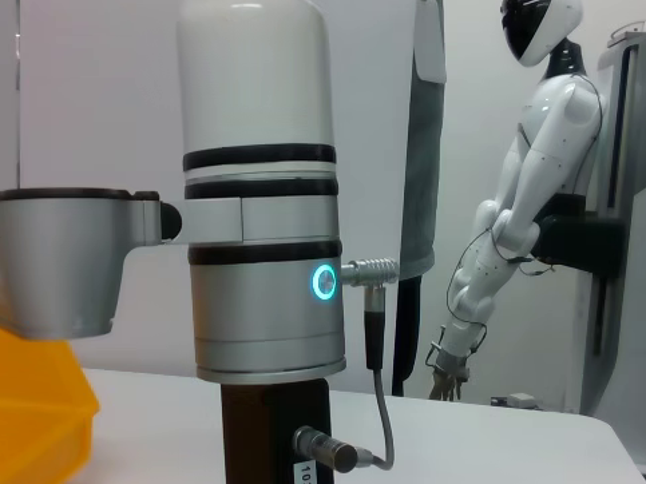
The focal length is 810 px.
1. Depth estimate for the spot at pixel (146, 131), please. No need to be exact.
About 83 centimeters.
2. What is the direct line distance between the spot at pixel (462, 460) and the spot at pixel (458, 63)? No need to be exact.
About 194 centimeters.
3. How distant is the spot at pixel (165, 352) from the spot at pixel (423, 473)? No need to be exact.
About 35 centimeters.
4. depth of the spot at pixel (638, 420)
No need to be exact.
About 194 centimeters.
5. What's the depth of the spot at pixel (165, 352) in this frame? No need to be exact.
About 85 centimeters.
